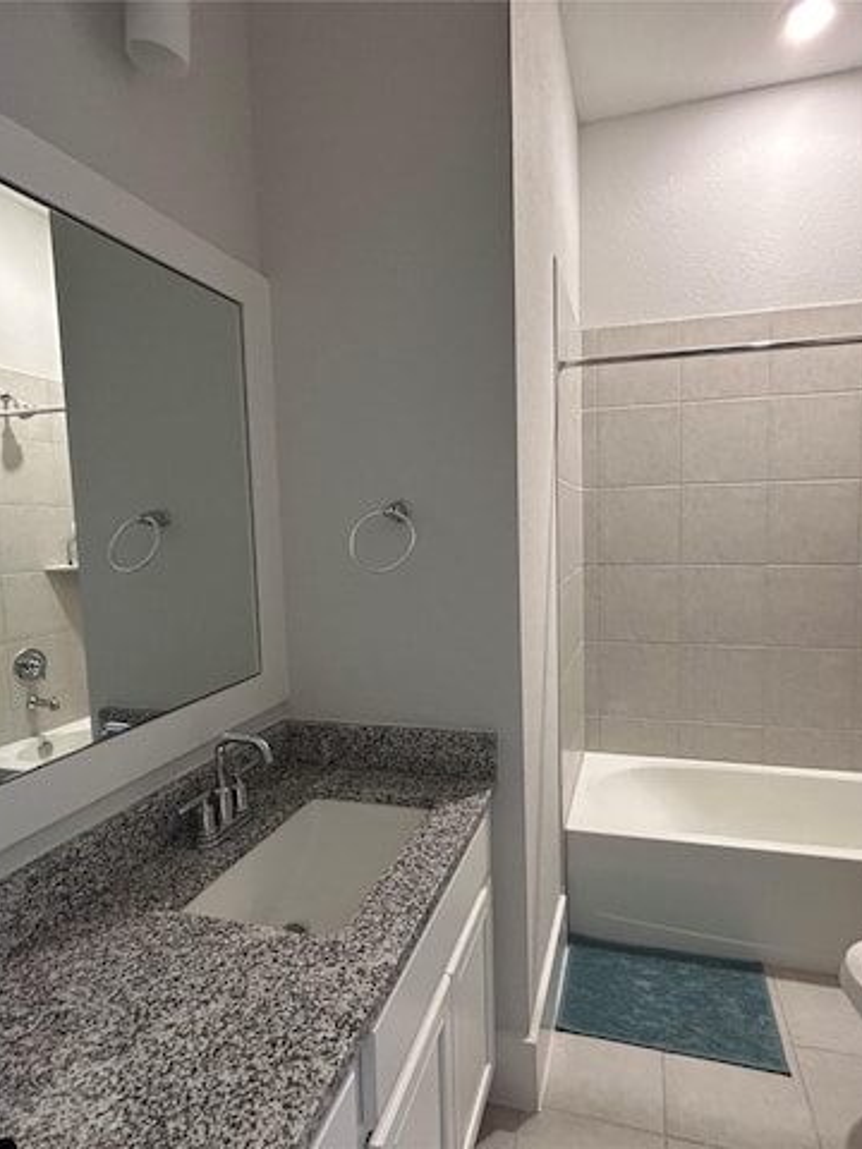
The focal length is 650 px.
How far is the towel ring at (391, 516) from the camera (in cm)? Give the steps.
Edge pixels: (387, 502), (387, 573)
Physical span ≈ 16.8 cm
Apparent span = 573 − 502 = 71 px
Distance from the camera = focal length × physical span / apparent span = 650 × 16.8 / 71 = 153.8 cm
